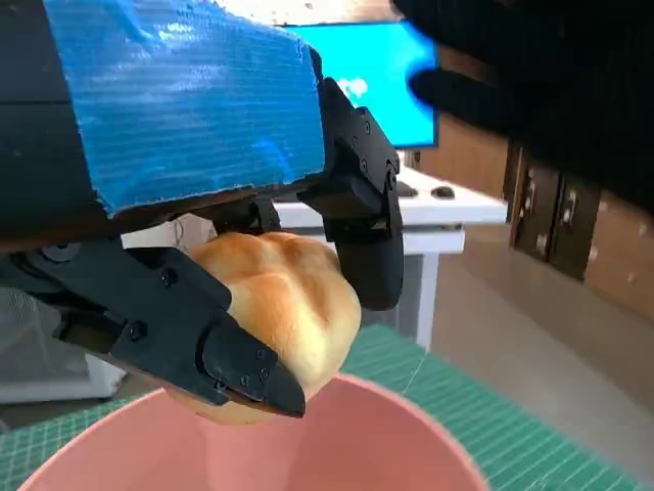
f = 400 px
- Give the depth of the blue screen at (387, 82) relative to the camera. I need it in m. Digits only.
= 1.132
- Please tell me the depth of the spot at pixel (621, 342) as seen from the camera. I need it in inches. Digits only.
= 71.5
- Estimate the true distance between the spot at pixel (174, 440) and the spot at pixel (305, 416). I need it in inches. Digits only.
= 3.0
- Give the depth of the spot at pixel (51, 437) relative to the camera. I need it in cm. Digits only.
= 32.2
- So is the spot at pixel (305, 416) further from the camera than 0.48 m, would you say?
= No
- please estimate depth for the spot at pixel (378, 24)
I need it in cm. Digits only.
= 109.5
